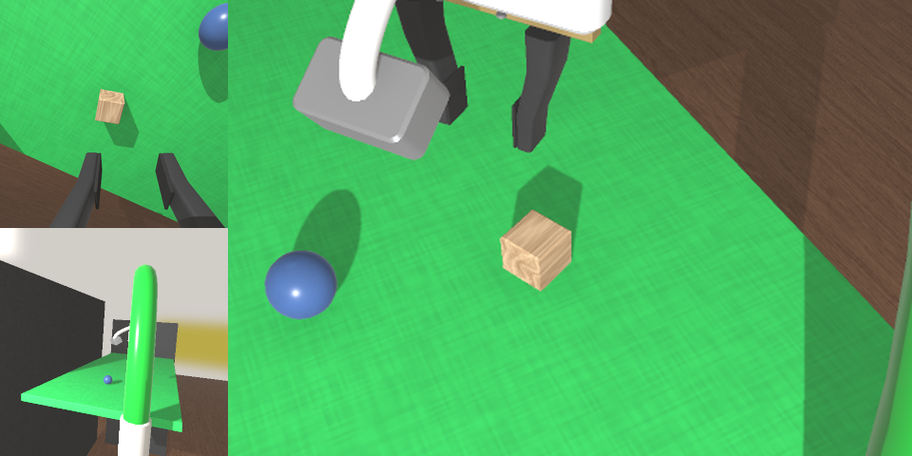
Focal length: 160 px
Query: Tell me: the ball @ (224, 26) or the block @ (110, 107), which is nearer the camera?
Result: ball
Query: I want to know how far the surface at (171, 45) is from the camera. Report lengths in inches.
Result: 7.5
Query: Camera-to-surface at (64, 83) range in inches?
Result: 8.5
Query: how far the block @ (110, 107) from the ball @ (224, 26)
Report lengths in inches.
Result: 5.4
